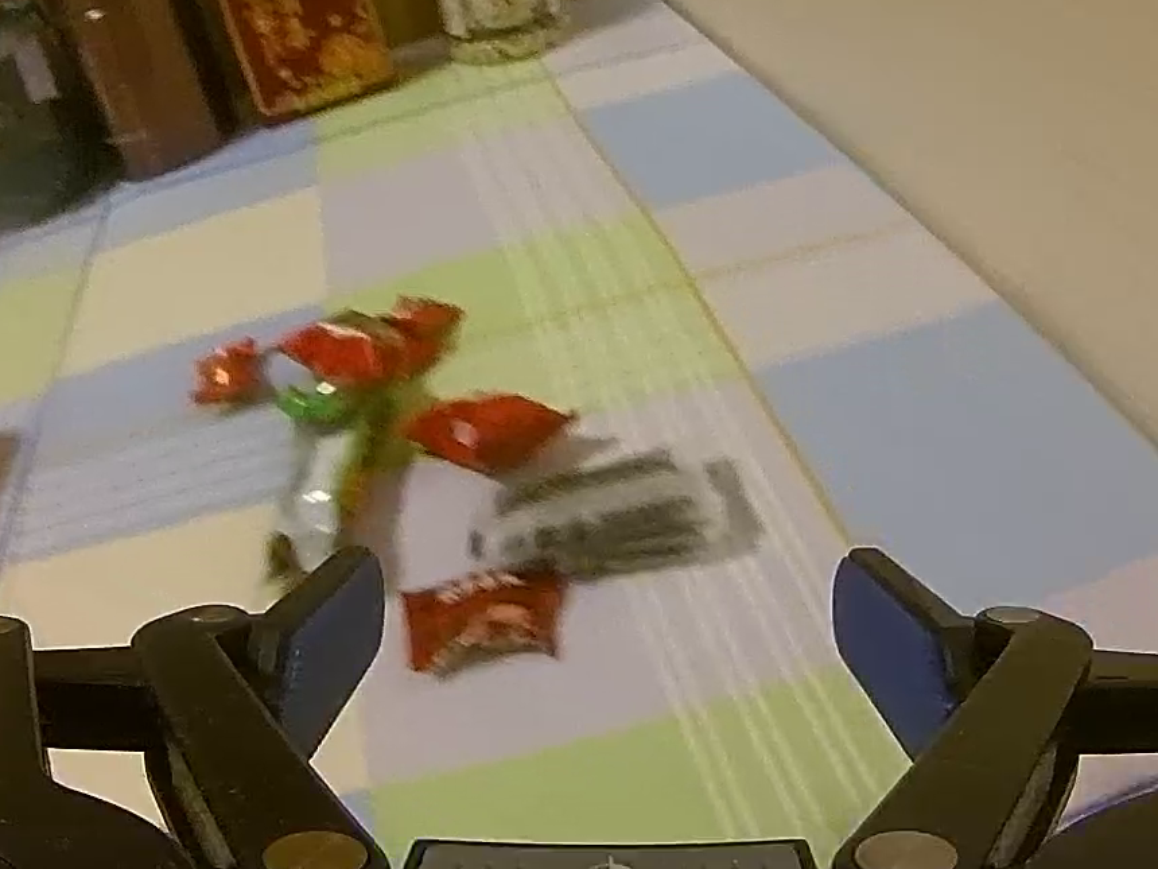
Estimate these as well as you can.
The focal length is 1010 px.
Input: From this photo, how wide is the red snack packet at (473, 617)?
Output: About 28 millimeters.
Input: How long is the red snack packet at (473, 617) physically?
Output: Best guess, 52 millimeters.
